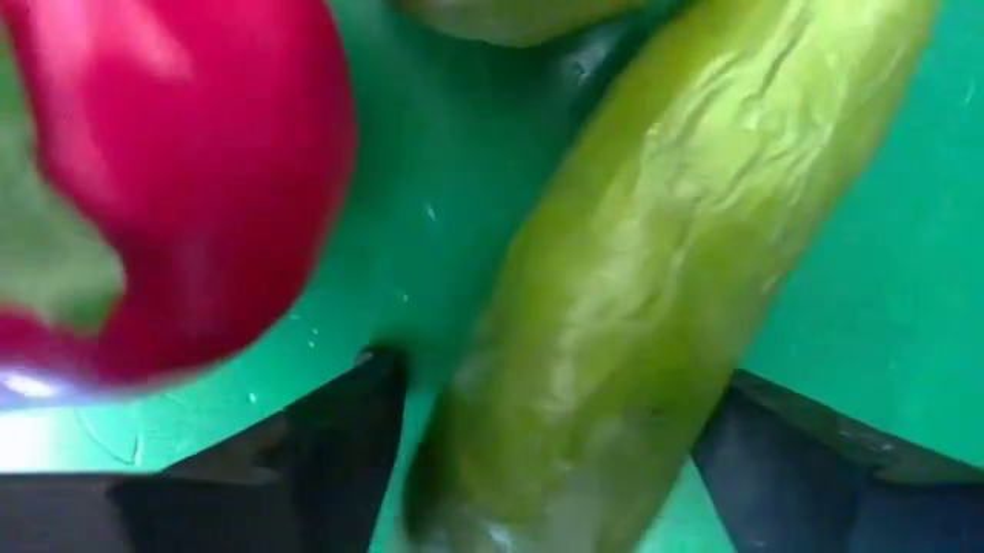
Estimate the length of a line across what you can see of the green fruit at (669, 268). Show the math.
Physical size ≈ 3.5 cm
Edges: (546, 194), (760, 323)
Apparent size = √((760 − 546)² + (323 − 194)²) = 250 px
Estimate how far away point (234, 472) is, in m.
0.056
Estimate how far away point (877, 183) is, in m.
0.097
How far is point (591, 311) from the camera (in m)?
0.063
